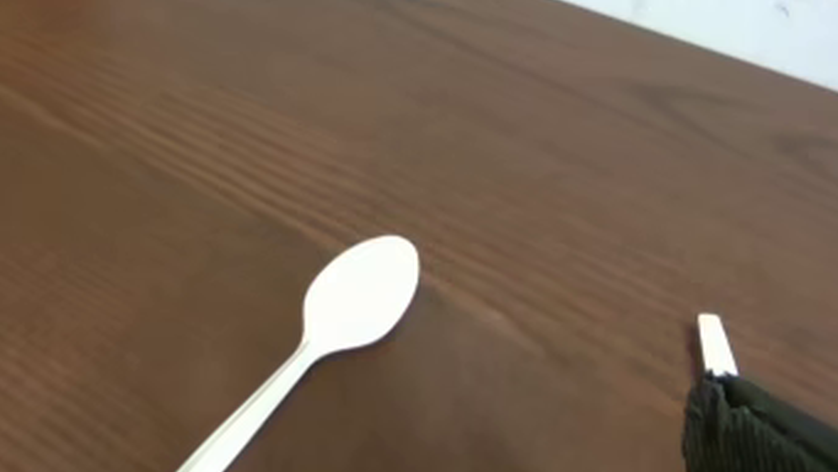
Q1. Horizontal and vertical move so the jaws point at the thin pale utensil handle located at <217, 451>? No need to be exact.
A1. left: 1 inch and down: 6 inches

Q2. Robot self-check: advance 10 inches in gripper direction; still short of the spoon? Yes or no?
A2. no

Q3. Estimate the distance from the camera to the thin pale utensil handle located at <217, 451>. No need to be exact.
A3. 11 inches

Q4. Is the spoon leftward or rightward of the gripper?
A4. right

